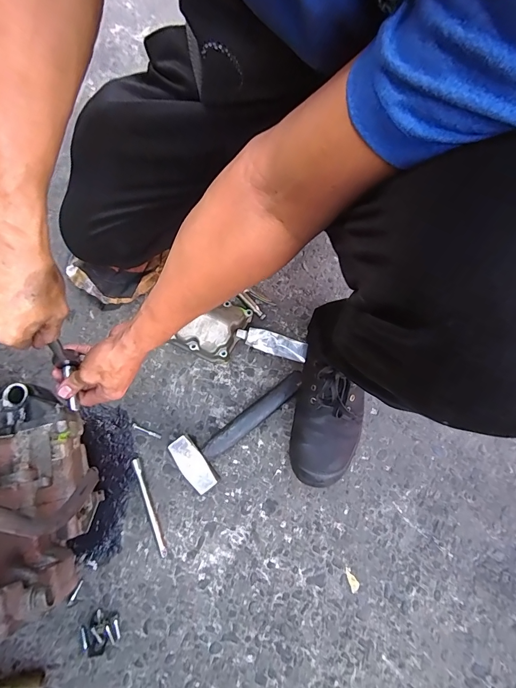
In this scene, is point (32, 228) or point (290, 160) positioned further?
point (32, 228)

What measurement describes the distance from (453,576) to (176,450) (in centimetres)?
46.5

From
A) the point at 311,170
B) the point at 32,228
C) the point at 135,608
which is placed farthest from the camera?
the point at 135,608

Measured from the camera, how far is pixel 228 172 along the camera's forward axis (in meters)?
0.284

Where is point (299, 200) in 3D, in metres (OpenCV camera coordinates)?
(0.028, -0.095, 0.234)

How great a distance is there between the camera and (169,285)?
0.357 meters

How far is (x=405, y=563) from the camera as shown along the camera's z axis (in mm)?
537

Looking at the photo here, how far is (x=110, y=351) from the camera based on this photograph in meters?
0.436

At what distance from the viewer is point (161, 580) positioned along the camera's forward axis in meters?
0.532

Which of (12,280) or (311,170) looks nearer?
(311,170)

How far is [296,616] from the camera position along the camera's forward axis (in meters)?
0.518

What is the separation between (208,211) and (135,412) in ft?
1.356

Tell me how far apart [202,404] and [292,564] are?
284 mm

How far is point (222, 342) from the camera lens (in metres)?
0.591

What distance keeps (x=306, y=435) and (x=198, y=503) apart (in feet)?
0.669

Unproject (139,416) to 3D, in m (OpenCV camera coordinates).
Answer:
(-0.198, 0.120, 0.603)

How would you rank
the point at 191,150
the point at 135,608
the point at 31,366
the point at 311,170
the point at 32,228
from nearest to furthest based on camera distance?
the point at 311,170 < the point at 32,228 < the point at 191,150 < the point at 135,608 < the point at 31,366

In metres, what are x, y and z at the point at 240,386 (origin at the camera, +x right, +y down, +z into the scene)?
(-0.030, 0.074, 0.617)

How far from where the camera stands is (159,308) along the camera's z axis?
15.06 inches

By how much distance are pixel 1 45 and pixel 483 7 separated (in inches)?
12.57

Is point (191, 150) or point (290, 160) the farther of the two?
point (191, 150)

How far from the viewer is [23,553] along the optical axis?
0.362 metres

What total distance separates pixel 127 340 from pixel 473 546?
59.6cm
